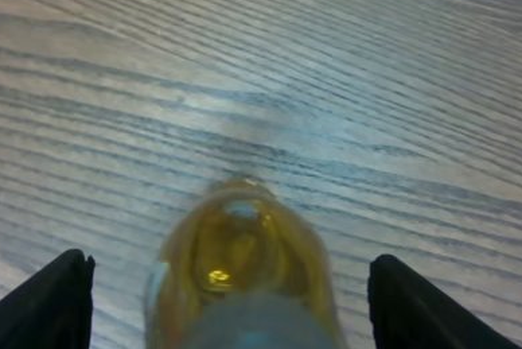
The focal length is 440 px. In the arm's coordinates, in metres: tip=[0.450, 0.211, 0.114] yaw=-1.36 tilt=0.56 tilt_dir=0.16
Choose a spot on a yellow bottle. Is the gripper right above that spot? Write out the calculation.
Yellow bottle: at (240, 259)
Going straight down, the gripper lands at: (236, 223)
Gap right in the picture ≈ 0.001 m
Gap up in the picture ≈ -0.015 m
Picture right, in the arm's axes = (cos(yaw), sin(yaw)) = (cos(-1.36), sin(-1.36)) = (0.209, -0.978)
Picture up, in the arm's axes = (-sin(yaw), cos(yaw)) = (0.978, 0.209)
Move = gap right * picture right + gap up * picture up = 0.001 * (0.209, -0.978) + (-0.015) * (0.978, 0.209) = (-0.014, -0.004) m
Goal = tip + move = (0.450, 0.211) + (-0.014, -0.004) = (0.436, 0.207) m
Length of the move = sqrt((-0.014)^2 + (-0.004)^2) = 0.015 m
Lined up (within 0.02 m)? 0.015 < 0.02, so yes
